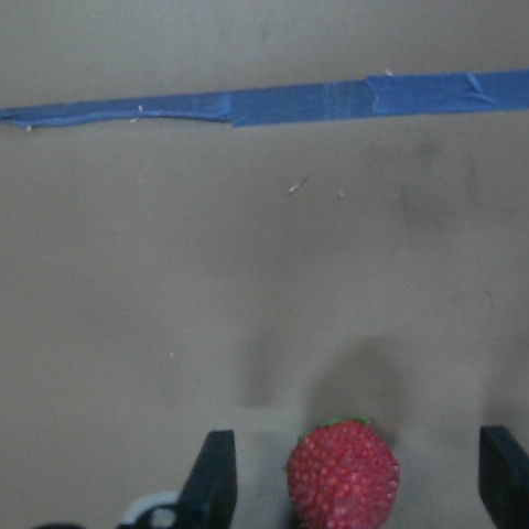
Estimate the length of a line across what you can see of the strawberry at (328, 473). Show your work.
Physical span ≈ 3.0 cm
Edges: (288, 473), (398, 473)
Span in pixels = 398 − 288 = 110 px
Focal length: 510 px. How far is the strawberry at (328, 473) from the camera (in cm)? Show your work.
Distance from the camera = focal length × physical span / span in pixels = 510 × 3.0 / 110 = 13.9 cm
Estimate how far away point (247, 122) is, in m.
0.143
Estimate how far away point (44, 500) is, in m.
0.177
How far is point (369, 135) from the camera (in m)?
0.140
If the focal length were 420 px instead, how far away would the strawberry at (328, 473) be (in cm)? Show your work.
Distance from the camera = focal length × physical span / span in pixels = 420 × 3.0 / 110 = 11.5 cm
